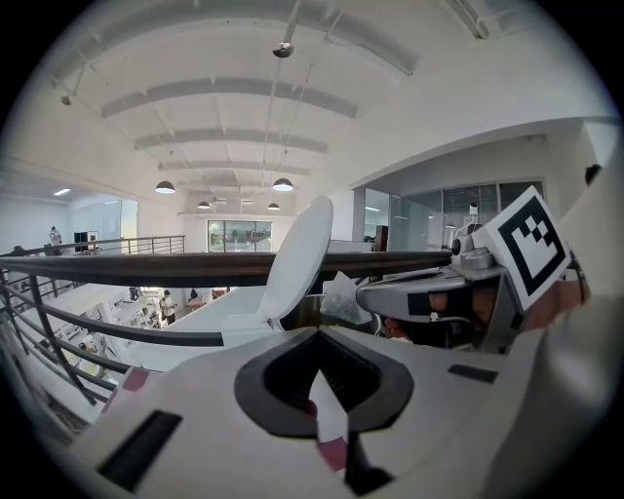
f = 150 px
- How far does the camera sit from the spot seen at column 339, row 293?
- 0.16 m
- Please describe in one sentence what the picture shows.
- A fisheye view shows a black gripper around a pale, pointed object on a light surface, with an upright white oval object, a black-and-white square marker, and a railing overlooking a large white interior with a curved ceiling.
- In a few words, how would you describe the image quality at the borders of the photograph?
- Fisheye distortion with dark, vignetted corners.
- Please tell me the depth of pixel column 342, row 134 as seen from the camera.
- 2.90 m
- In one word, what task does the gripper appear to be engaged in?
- Grasping
